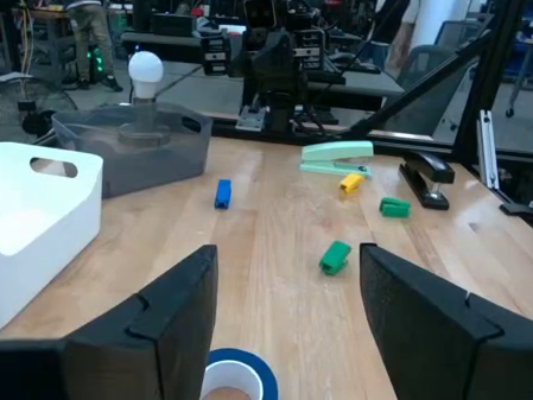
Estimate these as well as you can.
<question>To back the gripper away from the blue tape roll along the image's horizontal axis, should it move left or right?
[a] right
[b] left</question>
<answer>[a]</answer>
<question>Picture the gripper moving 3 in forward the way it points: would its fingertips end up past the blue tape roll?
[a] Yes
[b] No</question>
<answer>[b]</answer>
